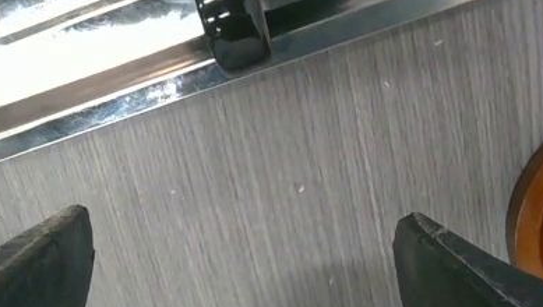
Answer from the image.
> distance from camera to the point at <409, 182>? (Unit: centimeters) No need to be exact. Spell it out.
twenty-five centimetres
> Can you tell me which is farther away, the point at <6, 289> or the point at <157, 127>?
the point at <157, 127>
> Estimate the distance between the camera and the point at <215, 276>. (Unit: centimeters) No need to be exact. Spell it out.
twenty-six centimetres
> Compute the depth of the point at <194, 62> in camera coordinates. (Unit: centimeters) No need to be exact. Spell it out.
twenty-three centimetres
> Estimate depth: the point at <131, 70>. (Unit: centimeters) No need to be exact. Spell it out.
twenty-three centimetres
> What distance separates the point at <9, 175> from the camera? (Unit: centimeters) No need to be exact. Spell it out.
twenty-five centimetres
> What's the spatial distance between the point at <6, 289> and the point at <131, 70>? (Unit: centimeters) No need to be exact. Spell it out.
fifteen centimetres
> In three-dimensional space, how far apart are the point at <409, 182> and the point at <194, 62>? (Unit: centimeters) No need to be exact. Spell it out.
ten centimetres
